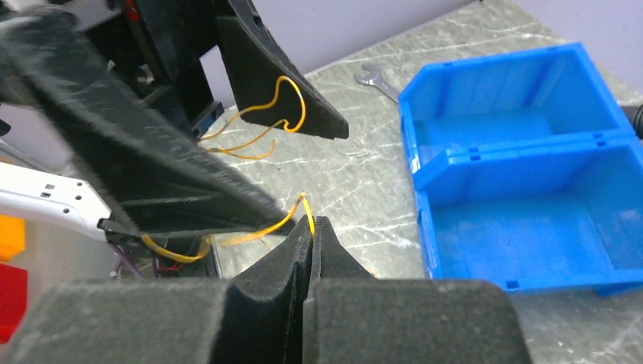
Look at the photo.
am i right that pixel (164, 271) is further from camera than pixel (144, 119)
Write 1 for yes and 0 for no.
1
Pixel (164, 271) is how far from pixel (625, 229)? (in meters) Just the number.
0.603
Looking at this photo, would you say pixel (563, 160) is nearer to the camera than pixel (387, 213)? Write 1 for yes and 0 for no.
1
